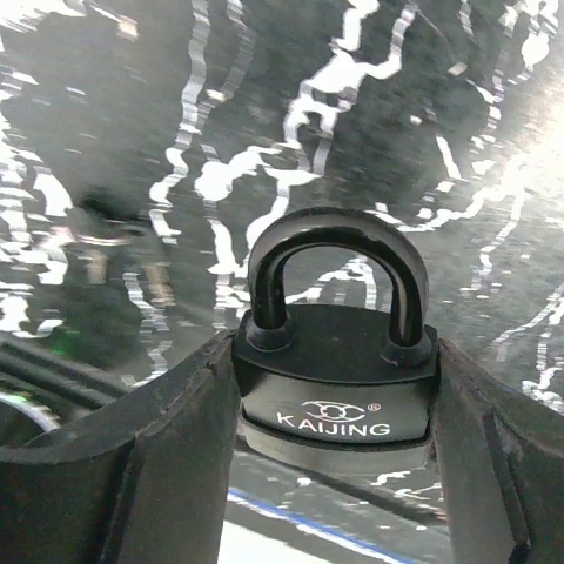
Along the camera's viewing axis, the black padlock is 12.8 centimeters out.
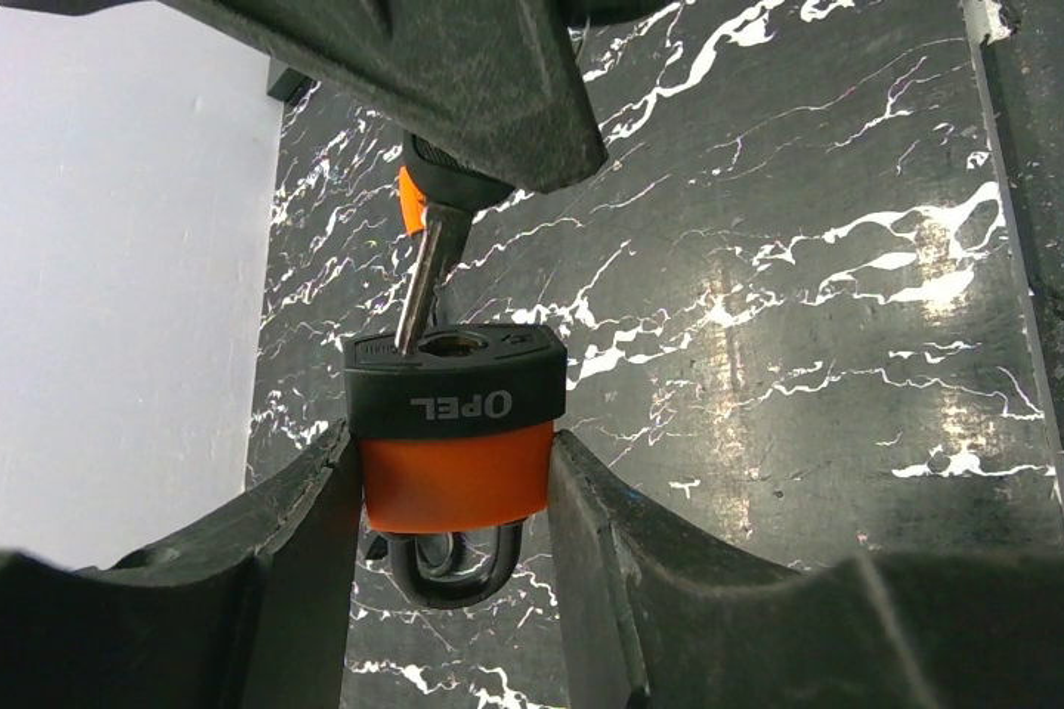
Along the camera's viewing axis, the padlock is 12.3 centimeters out.
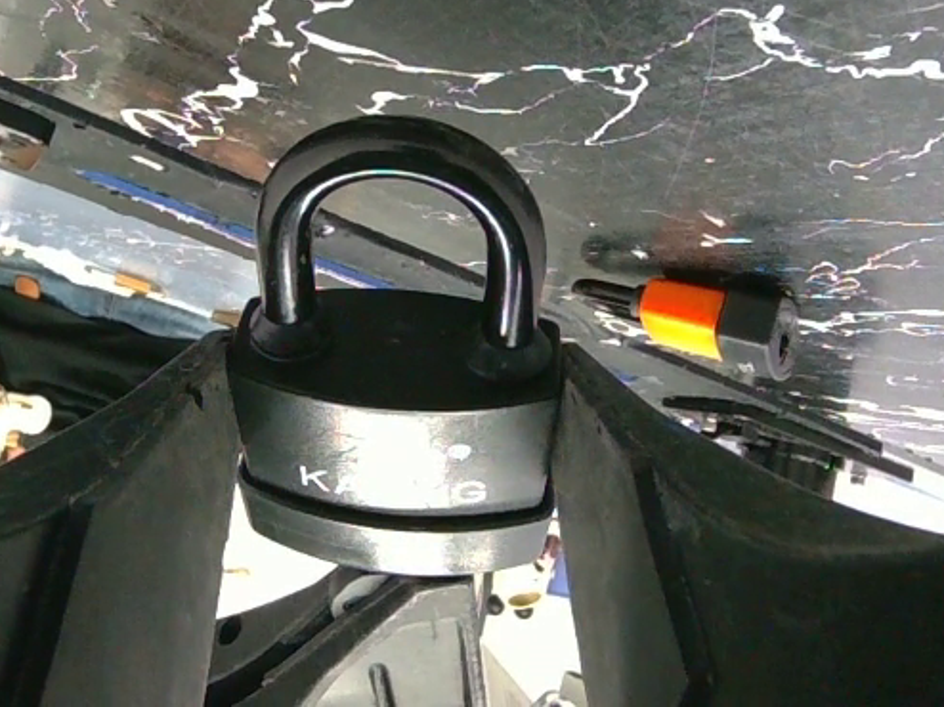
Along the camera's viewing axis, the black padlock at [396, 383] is 12.8 centimeters out.
